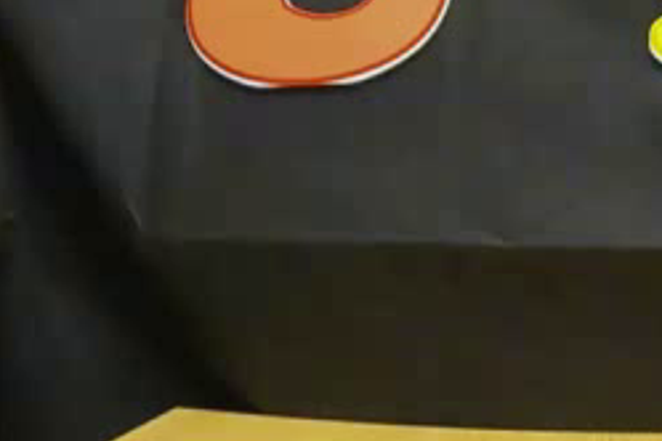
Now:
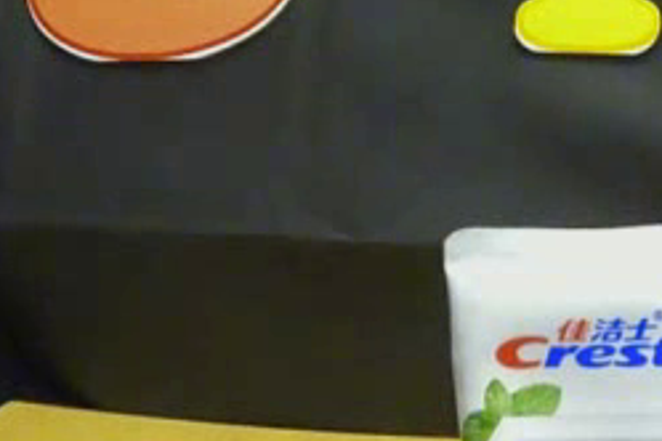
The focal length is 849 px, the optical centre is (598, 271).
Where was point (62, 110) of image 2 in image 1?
[228, 133]
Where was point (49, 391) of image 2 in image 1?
[218, 396]
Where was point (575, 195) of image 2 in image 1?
out of view
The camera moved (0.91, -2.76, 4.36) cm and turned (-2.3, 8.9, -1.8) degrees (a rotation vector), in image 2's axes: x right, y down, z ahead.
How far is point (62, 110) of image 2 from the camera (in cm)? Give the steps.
In image 1: (228, 133)
Lens distortion: too large to triangulate
Depth ~ 55.6 cm
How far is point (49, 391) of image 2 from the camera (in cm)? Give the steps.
In image 1: (218, 396)
Lens distortion: too large to triangulate
Depth ~ 61.6 cm
